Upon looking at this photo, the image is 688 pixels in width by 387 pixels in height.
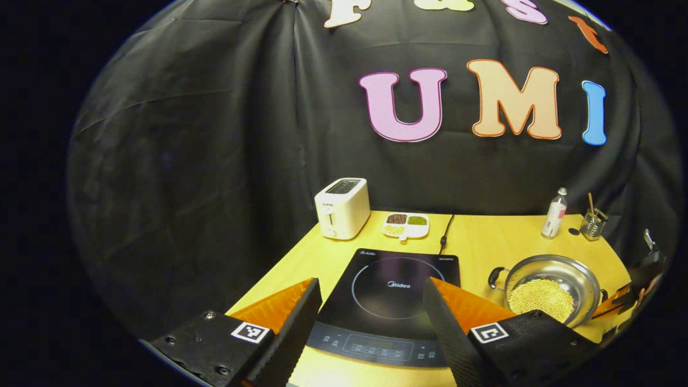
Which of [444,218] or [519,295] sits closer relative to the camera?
[519,295]

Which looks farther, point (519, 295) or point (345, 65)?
point (345, 65)

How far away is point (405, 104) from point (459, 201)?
0.437m

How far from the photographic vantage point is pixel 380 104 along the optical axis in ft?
2.139

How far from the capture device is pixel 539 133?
431 millimetres

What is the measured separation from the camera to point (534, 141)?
46.1 centimetres

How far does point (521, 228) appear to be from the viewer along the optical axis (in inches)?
20.02

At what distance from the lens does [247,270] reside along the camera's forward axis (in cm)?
67.5

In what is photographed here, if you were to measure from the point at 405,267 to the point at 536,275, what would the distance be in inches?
12.76

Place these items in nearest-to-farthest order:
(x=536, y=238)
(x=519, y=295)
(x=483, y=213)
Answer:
(x=519, y=295)
(x=536, y=238)
(x=483, y=213)

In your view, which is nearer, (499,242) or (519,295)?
(519,295)

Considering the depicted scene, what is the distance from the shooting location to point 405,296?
330mm

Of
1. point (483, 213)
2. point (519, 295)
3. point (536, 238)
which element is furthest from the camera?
point (483, 213)

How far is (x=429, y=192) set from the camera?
0.699 m

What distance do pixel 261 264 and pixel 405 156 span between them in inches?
28.03

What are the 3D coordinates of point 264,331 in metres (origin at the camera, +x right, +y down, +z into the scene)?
(-0.038, 0.068, 0.067)

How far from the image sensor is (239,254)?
0.653m

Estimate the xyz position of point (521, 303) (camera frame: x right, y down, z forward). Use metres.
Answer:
(0.338, 0.256, 0.241)

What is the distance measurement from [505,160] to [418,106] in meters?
0.368

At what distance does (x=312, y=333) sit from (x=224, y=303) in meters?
0.529

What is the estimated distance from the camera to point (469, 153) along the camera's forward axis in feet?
1.934

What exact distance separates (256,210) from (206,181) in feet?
0.774

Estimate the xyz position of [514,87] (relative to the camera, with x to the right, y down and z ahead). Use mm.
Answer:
(525, -392, 411)
